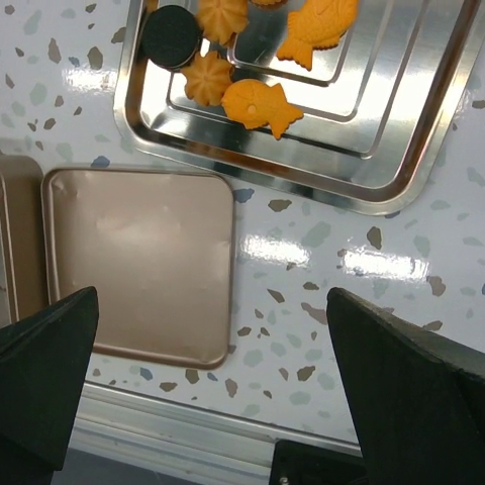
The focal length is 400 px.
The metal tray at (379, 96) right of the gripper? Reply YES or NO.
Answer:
YES.
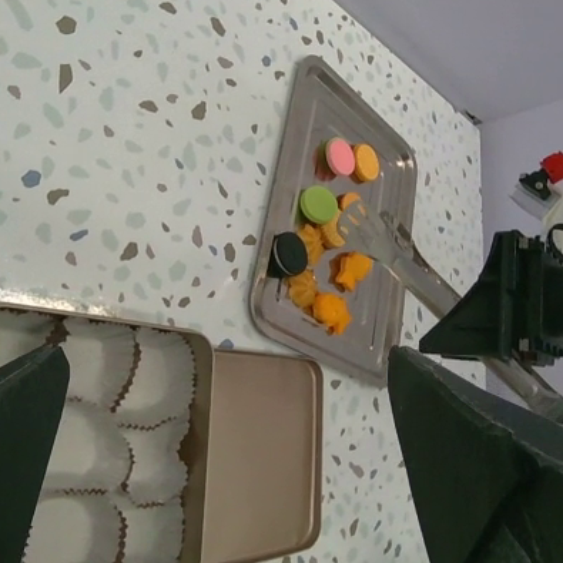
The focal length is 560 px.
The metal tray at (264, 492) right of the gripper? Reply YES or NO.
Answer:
YES.
